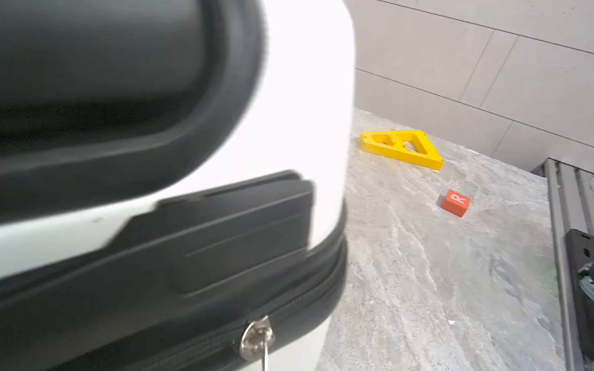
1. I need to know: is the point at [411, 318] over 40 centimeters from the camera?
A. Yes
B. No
B
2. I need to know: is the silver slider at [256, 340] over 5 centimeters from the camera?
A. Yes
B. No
A
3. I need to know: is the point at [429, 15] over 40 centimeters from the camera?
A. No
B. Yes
B
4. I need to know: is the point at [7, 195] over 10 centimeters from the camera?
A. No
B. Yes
A
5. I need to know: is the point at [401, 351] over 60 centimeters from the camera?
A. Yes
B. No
B
